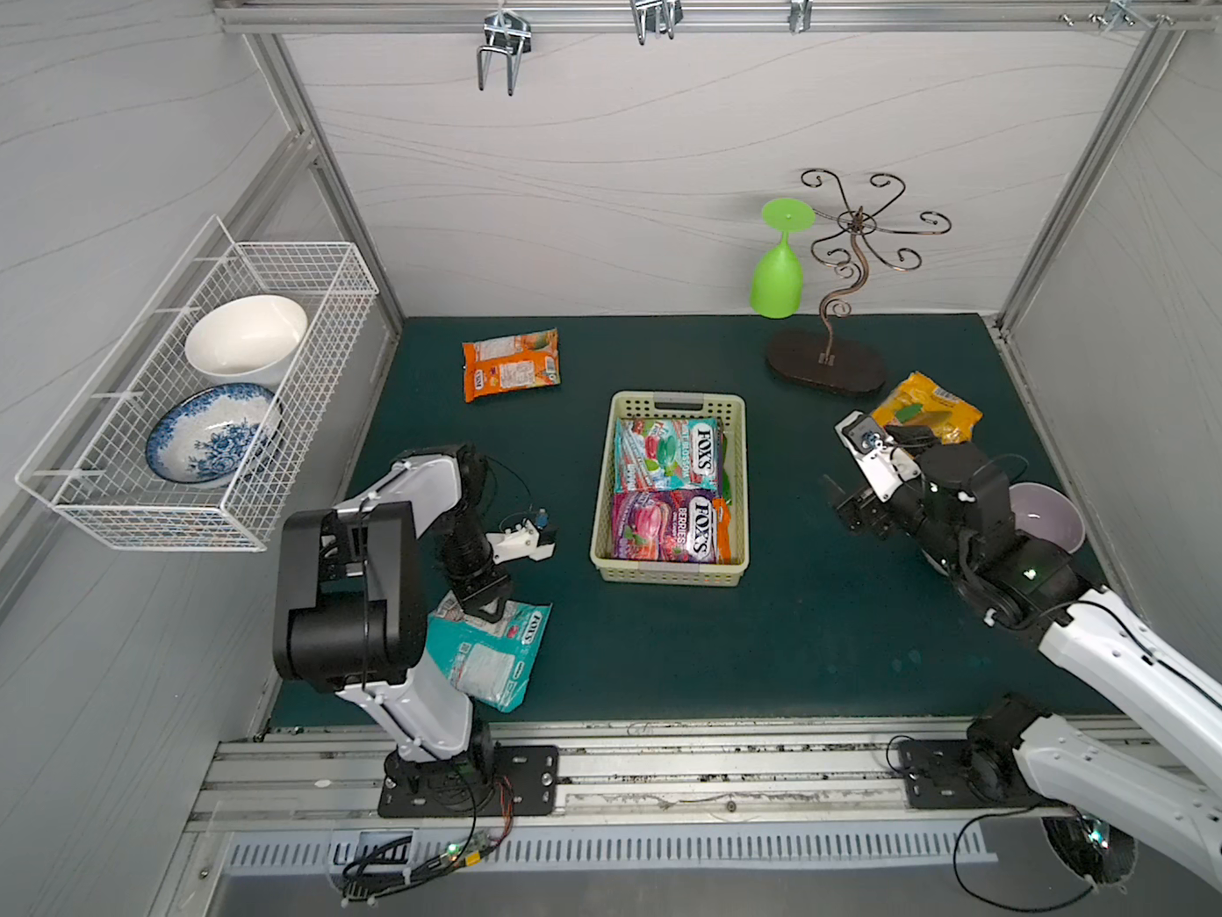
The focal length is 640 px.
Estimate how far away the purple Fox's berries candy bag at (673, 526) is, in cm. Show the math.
Edge pixels: (673, 488), (673, 563)
Real span ≈ 10.8 cm
Span in pixels = 563 − 488 = 75 px
Depth = focal length × real span ÷ span in pixels = 640 × 10.8 ÷ 75 = 92.2 cm
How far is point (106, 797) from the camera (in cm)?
61.7
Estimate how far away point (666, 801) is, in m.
0.739
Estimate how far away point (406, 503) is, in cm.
51.6
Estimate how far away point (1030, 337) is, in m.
1.249
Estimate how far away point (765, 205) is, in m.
0.920
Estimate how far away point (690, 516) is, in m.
0.918
